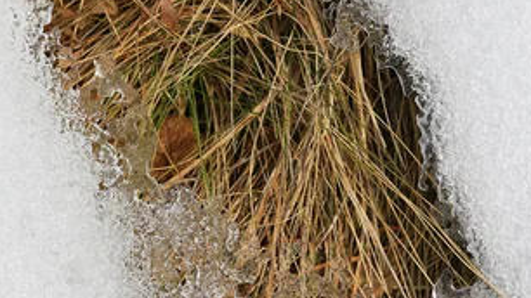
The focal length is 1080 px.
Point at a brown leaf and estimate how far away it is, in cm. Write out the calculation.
Pixel: (174, 148)
Edges: (162, 181), (184, 116)
Span in the image = sqrt((184 - 162)^2 + (181 - 116)^2) = 69 px
Real span: about 4.4 cm
Depth = focal length * real span / span in the image = 1080 * 4.4 / 69 = 68.9 cm
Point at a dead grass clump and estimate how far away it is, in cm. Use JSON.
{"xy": [250, 125], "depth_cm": 70.4}
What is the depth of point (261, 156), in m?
0.703
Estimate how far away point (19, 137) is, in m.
0.636
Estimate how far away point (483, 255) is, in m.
0.658
